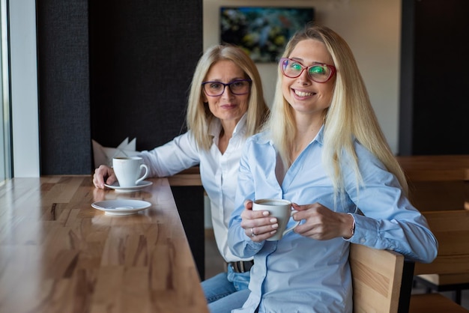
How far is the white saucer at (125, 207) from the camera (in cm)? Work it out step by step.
Edge pixels: (91, 206), (151, 206)
Real size ≈ 16.0 cm
Size in pixels = 151 − 91 = 60 px
Focal length ≈ 600 px
Distance from the camera = focal length × real size ÷ size in pixels = 600 × 16.0 ÷ 60 = 160.0 cm
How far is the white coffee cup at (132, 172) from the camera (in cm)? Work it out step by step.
Edge pixels: (113, 170), (148, 170)
Real size ≈ 11.6 cm
Size in pixels = 148 − 113 = 35 px
Distance from the camera = focal length × real size ÷ size in pixels = 600 × 11.6 ÷ 35 = 198.9 cm
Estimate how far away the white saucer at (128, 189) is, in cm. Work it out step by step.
Edge pixels: (104, 186), (151, 185)
Real size ≈ 15.2 cm
Size in pixels = √((151 − 104)² + (186 − 185)²) = 47 px
Distance from the camera = focal length × real size ÷ size in pixels = 600 × 15.2 ÷ 47 = 194.0 cm
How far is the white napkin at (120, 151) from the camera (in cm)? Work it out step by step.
Edge pixels: (93, 156), (139, 152)
Real size ≈ 19.5 cm
Size in pixels = √((139 − 93)² + (156 − 152)²) = 46 px
Distance from the camera = focal length × real size ÷ size in pixels = 600 × 19.5 ÷ 46 = 254.3 cm
